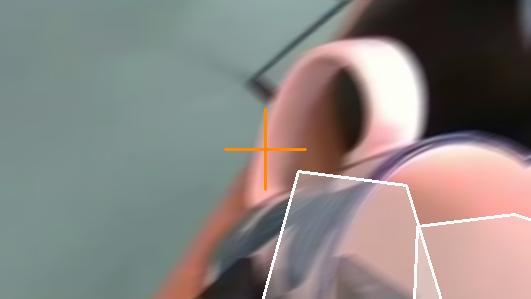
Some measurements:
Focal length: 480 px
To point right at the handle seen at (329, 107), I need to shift 10 mm to the right and 33 mm up.
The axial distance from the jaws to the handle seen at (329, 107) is 43 mm.
